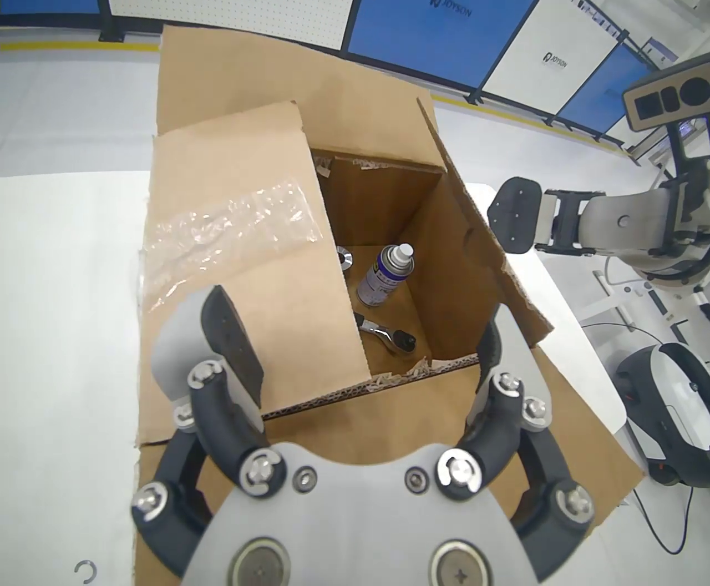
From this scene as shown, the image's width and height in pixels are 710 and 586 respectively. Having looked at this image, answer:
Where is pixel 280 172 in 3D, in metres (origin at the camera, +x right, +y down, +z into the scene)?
(-0.064, -0.095, 0.206)

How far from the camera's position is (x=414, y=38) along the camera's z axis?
201.3 centimetres

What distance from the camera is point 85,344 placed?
0.26 meters

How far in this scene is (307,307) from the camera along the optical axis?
164 millimetres

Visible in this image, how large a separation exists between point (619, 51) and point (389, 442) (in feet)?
14.80

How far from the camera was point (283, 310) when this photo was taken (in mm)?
163

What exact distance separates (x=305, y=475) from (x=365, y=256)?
369mm

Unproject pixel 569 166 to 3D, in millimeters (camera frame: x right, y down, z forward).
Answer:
(2305, -1413, 2820)

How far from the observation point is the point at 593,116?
3.26 meters

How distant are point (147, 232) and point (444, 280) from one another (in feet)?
0.98

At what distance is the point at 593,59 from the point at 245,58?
13.545 feet

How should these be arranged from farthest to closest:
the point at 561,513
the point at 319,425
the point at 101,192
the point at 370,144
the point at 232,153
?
1. the point at 101,192
2. the point at 370,144
3. the point at 232,153
4. the point at 319,425
5. the point at 561,513

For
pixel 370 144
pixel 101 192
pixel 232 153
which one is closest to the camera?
pixel 232 153

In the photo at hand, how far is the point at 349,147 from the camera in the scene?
27.5 centimetres

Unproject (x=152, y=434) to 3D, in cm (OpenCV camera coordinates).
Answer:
(-10.6, 7.1, 12.7)

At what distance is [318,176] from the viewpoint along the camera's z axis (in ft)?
0.94

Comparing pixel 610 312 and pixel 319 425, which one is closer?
pixel 319 425

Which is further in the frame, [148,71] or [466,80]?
[466,80]

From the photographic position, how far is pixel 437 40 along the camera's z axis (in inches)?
81.36

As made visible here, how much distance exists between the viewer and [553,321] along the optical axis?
0.51 m

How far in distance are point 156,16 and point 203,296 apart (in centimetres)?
241.8

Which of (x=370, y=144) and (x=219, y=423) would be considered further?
(x=370, y=144)

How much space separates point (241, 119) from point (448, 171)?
22.5cm
